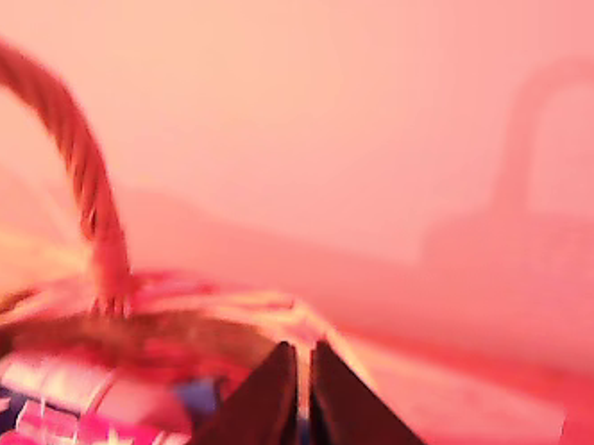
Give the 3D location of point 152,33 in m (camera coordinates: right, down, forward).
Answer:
(-0.094, -0.124, 0.525)

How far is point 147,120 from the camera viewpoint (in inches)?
22.56

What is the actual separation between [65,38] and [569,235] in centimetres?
36.0

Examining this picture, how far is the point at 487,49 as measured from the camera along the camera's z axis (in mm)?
462

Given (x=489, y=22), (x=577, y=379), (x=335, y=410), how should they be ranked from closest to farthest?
(x=335, y=410), (x=489, y=22), (x=577, y=379)

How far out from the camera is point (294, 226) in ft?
1.948

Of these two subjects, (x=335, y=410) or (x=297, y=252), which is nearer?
(x=335, y=410)

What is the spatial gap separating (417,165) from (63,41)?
25.5cm

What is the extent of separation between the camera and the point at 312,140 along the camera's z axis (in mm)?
541

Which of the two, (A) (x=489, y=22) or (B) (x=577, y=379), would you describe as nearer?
(A) (x=489, y=22)

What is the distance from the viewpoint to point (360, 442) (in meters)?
0.097

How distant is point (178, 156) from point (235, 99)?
7.4 centimetres

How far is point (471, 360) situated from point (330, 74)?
0.247 metres

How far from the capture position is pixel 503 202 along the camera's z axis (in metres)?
0.526

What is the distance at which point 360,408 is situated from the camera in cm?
10.6

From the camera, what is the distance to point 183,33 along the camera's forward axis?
518 millimetres

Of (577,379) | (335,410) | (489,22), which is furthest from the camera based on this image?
(577,379)

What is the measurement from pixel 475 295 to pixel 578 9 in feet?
0.743

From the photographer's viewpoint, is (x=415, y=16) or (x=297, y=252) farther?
(x=297, y=252)

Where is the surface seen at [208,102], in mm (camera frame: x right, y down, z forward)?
(-60, -81, 547)

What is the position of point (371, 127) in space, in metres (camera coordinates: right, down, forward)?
(0.048, -0.061, 0.520)

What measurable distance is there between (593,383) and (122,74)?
39.9 cm

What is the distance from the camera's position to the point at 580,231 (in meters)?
0.523
